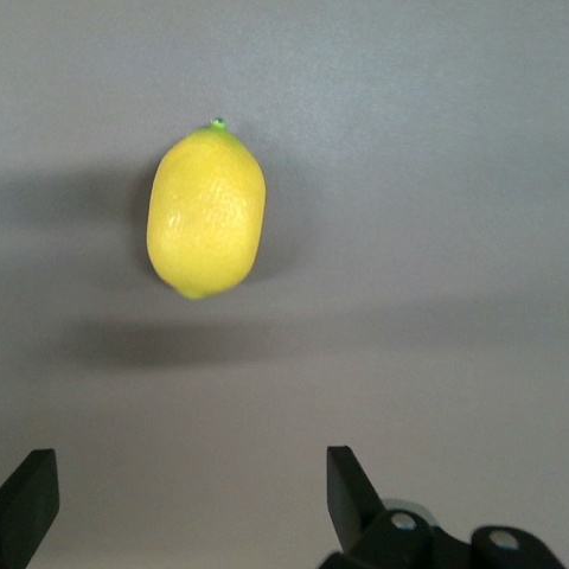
the lemon at x=206, y=213 measured length (centimeters) = 10
the lemon at x=206, y=213 z distance from camera (centimeters) = 21
breadth of the lemon at x=206, y=213 (centimeters) = 6
